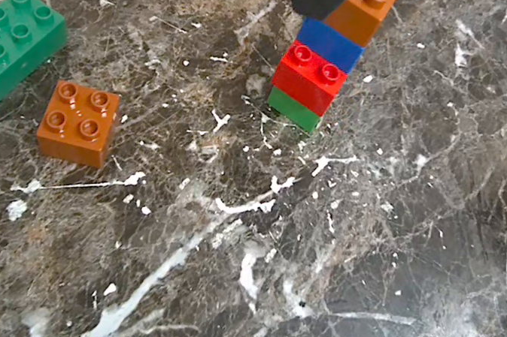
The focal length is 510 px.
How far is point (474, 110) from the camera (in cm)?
34.3
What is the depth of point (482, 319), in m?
0.27
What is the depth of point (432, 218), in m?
0.29
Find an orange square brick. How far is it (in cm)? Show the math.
Pixel: (76, 129)
Opposite edges: (67, 160), (87, 88)
Span in the image = sqrt((87 - 67)^2 + (160 - 88)^2) = 75 px
Actual span ≈ 3.5 cm
Depth = focal length * actual span / span in the image = 510 * 3.5 / 75 = 23.8 cm
